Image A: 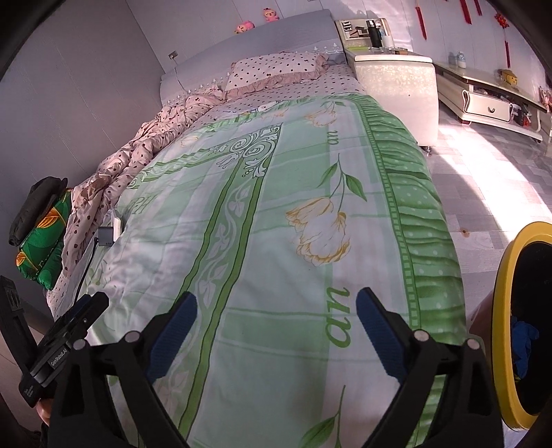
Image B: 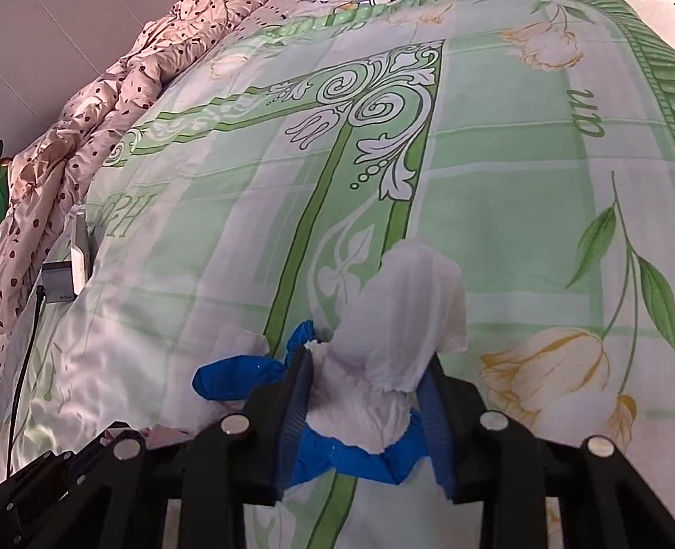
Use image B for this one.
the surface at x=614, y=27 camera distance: 23.8cm.
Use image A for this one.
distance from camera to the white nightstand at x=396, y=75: 71.9cm.
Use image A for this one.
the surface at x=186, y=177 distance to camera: 56.8cm.
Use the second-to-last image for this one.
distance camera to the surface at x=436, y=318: 15.4cm.
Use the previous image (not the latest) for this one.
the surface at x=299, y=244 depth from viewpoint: 27.3cm.
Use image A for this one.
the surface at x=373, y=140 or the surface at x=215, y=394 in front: The surface at x=215, y=394.
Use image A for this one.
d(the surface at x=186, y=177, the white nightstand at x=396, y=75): 110.0cm.
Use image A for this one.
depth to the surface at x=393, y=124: 37.1cm.
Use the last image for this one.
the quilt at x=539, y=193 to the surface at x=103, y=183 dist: 75.6cm.
